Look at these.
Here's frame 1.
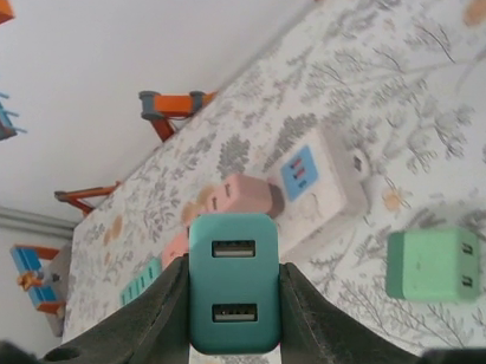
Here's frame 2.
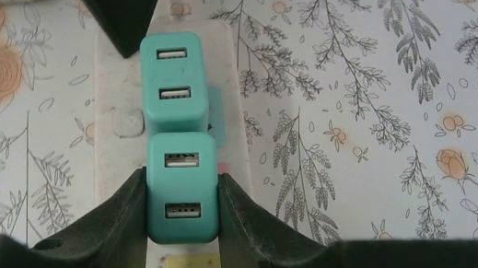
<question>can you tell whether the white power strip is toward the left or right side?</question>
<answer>left</answer>
